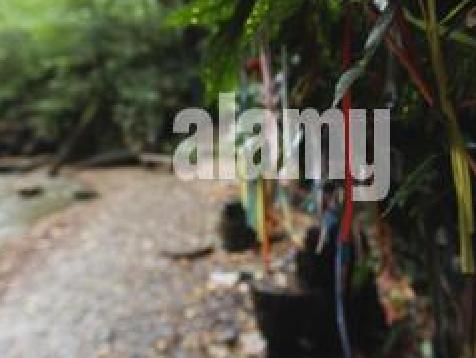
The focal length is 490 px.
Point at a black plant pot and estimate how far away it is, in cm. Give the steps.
Location: (314, 314)
Edge pixels: (262, 330), (374, 292)
Span in the image = sqrt((374 - 262)^2 + (330 - 292)^2) = 118 px
Actual span: about 26.4 cm
Depth = focal length * actual span / span in the image = 490 * 26.4 / 118 = 109.6 cm
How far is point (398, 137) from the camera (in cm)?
57.5
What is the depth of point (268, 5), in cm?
39.9
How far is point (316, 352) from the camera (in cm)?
112.7
